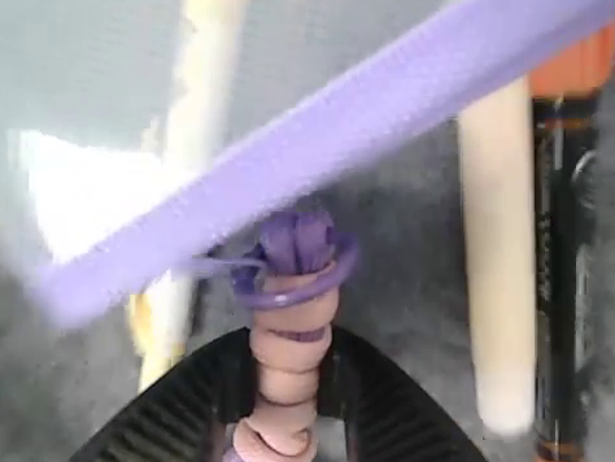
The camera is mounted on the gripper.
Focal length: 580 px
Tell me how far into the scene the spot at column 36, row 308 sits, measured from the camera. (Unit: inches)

5.2in

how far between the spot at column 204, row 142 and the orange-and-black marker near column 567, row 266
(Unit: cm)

7.5cm

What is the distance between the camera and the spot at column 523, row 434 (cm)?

12.8cm

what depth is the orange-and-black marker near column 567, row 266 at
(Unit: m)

0.110m

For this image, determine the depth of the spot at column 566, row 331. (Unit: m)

0.113m

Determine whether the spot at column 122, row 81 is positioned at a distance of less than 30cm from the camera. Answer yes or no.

yes

